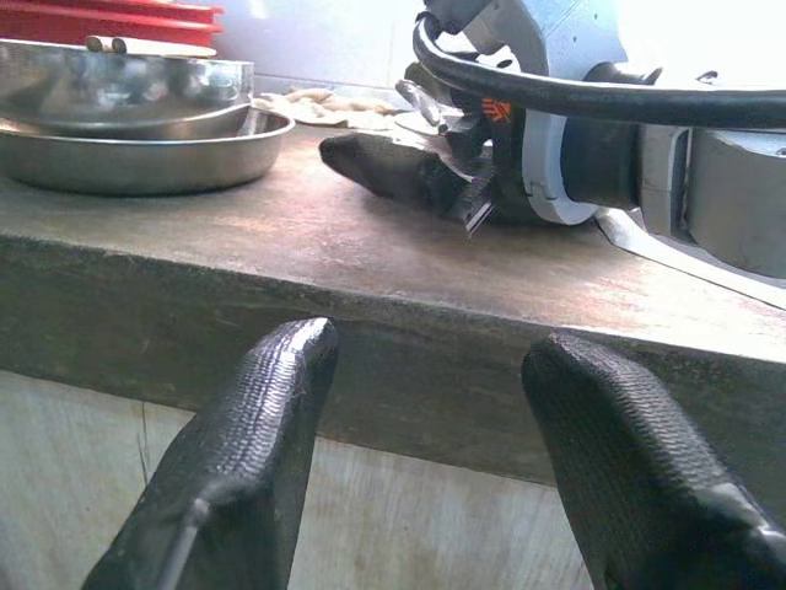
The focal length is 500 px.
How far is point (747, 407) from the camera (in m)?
0.177
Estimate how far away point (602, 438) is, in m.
0.072
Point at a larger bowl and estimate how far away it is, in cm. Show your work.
Location: (71, 91)
Edges: (119, 135), (127, 56)
Span in the image = √((127 - 119)² + (135 - 56)²) = 79 px
True span ≈ 3.7 cm
Depth = focal length × true span / span in the image = 500 × 3.7 / 79 = 23.4 cm
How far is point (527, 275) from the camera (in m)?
0.217
